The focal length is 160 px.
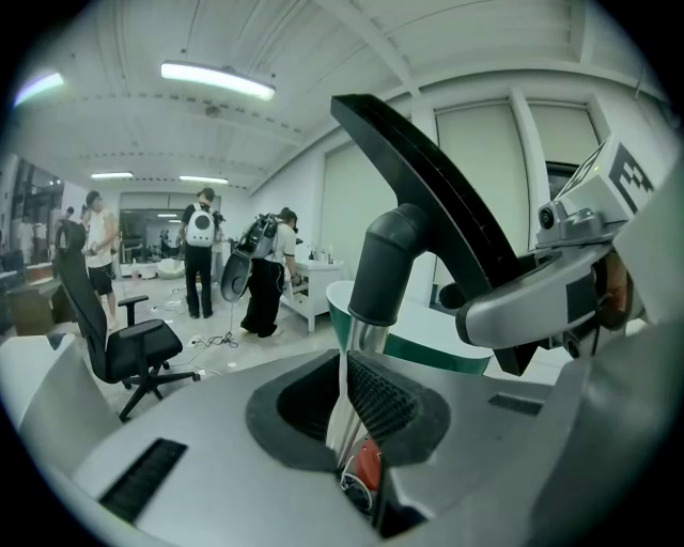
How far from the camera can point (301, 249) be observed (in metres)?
2.64

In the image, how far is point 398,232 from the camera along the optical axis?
9.3cm

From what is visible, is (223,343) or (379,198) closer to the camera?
(223,343)

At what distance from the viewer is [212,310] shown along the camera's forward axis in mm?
1844

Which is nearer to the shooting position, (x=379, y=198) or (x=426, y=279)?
(x=426, y=279)

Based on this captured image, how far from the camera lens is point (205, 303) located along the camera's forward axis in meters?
1.75

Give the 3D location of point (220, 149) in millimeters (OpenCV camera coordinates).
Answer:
(-2435, -2406, 2266)

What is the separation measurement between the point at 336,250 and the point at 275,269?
101.3 centimetres

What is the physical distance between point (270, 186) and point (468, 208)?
449.0cm

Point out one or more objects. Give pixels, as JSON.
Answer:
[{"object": "silver wand", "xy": [355, 347]}]

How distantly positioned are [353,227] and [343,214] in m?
0.27

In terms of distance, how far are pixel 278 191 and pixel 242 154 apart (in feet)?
3.77

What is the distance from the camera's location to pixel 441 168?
93mm

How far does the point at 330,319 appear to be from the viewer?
6.918 ft

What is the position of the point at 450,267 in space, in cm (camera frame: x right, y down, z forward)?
(7.2, -0.2, 9.9)

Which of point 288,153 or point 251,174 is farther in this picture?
point 251,174

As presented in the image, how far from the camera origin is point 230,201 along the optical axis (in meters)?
4.15

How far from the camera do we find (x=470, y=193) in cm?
8.8
